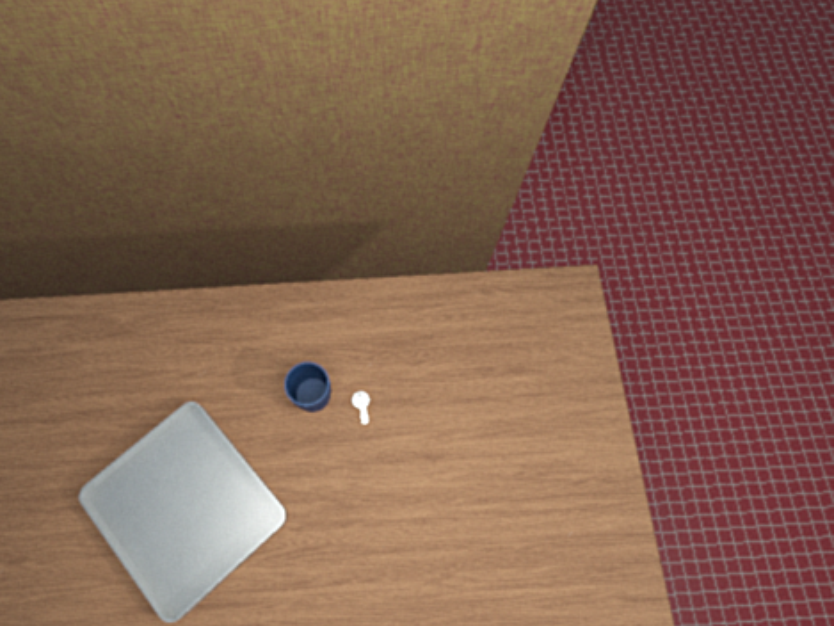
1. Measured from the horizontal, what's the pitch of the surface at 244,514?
0 deg
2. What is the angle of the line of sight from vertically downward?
21 deg
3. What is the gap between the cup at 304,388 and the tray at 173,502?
8.9 centimeters
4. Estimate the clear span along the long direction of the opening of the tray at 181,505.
18.8 centimeters
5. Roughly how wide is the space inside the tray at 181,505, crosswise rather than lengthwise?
16.9 centimeters
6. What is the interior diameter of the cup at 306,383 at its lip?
4.9 centimeters
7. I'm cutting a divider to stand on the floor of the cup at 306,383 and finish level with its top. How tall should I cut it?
6.0 centimeters
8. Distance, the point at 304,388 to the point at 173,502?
20.8 centimeters
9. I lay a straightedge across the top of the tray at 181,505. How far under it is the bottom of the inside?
2.1 centimeters
